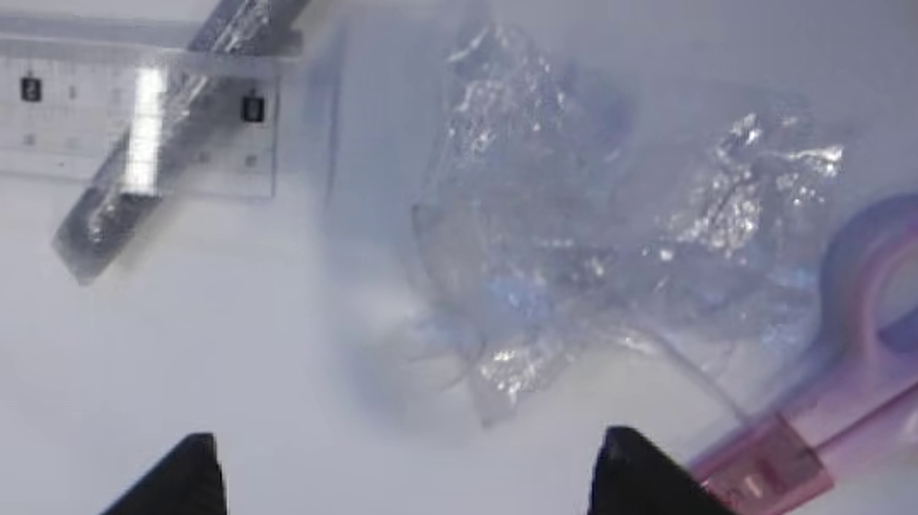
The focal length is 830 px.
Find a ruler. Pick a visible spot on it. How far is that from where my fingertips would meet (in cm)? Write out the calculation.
Where the fingertips would meet: pixel (403, 454), depth ≈ 12.1 cm
Ruler: pixel (4, 104), depth ≈ 18.5 cm
Ahead = object depth - fingertip depth = 18.5 - 12.1 = 6.4 cm
Right of the fingertips ≈ -8.8 cm
Down from the fingertips ≈ -6.4 cm
Distance = √(ahead² + right² + down²) = √(6.4² + (-8.8)² + (-6.4)²) = 12.6 cm
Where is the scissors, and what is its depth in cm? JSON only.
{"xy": [876, 399], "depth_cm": 16.9}
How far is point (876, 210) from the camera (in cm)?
16.7
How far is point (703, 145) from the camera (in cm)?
17.2
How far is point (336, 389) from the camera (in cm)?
20.0
